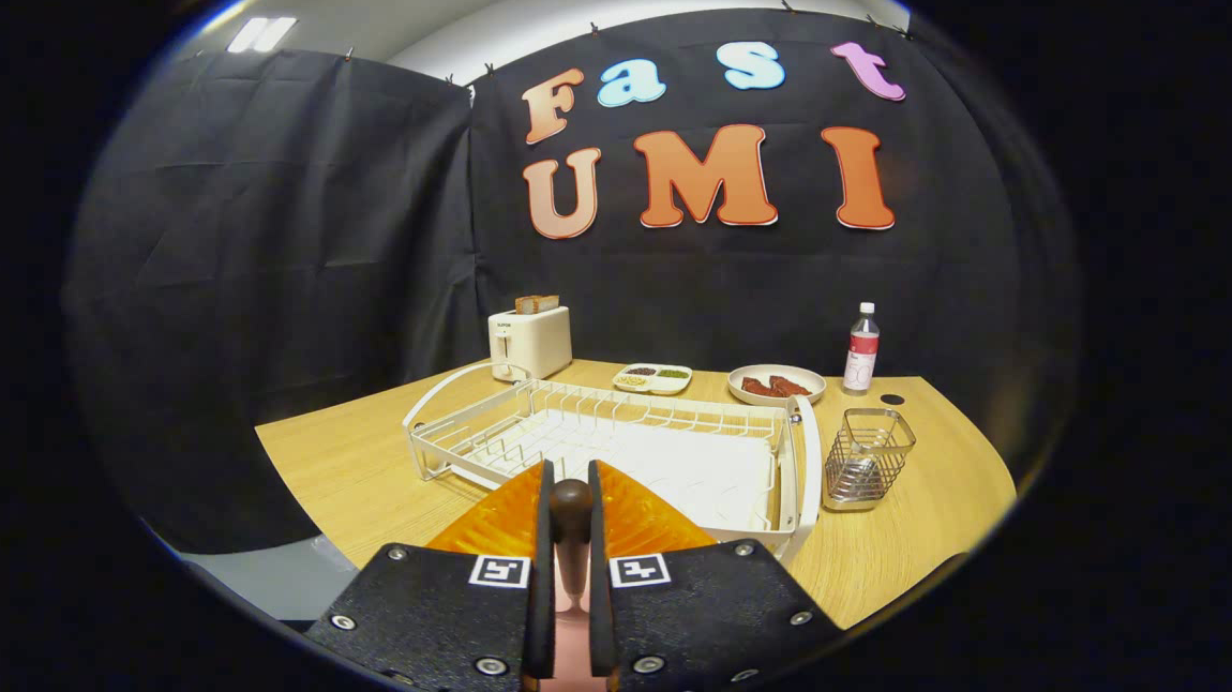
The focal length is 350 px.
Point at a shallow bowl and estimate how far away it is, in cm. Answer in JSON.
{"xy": [776, 384], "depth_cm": 58.4}
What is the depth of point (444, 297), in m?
1.112
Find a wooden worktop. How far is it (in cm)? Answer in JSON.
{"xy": [344, 467], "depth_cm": 38.0}
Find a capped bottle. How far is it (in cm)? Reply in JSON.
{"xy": [861, 349], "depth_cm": 47.5}
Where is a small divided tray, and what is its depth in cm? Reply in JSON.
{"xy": [652, 378], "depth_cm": 70.2}
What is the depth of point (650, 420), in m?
0.504
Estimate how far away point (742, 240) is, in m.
0.742
